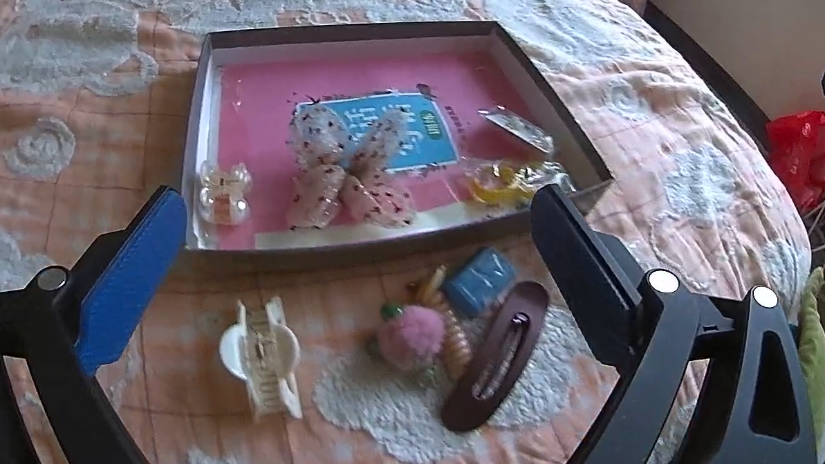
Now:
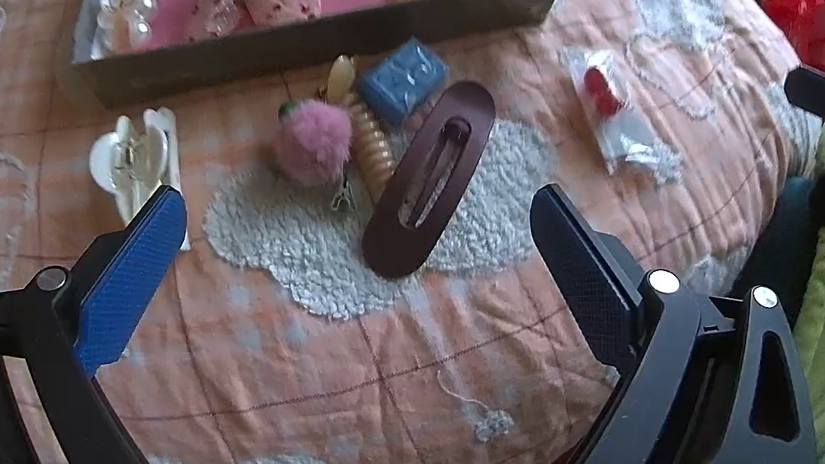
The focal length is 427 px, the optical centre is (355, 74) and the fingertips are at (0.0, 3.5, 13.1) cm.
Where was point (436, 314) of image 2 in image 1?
[492, 457]
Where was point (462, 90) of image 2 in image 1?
[525, 288]
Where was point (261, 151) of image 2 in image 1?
[361, 338]
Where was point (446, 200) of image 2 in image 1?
[509, 377]
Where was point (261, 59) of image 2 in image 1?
[360, 256]
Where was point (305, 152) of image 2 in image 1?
[409, 350]
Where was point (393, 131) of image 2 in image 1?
[466, 318]
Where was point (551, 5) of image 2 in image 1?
[597, 201]
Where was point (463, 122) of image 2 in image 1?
[524, 315]
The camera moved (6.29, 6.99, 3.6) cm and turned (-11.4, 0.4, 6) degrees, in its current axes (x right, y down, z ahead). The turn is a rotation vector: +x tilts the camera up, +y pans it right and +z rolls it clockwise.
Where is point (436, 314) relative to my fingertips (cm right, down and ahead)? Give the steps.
Same point in image 1: (492, 457)
Lens distortion: too large to triangulate
Depth ~ 16.5 cm
Right of the camera ~ 3.6 cm
Down from the camera ~ 10.6 cm
From the fingertips = (right, down, depth) - fingertips = (3.6, 10.6, 16.5) - (0.0, 3.5, 13.1) = (3.6, 7.1, 3.4) cm
Would closing now pinch that exact spot? no
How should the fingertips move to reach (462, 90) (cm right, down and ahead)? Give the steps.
Same point in image 1: (525, 288)
Lens distortion: too large to triangulate
Depth ~ 22.1 cm
Right of the camera ~ 5.7 cm
Down from the camera ~ 0.8 cm
From the fingertips = (right, down, depth) - fingertips = (5.7, 0.8, 22.1) - (0.0, 3.5, 13.1) = (5.7, -2.7, 9.0) cm
Would closing now pinch that exact spot? no
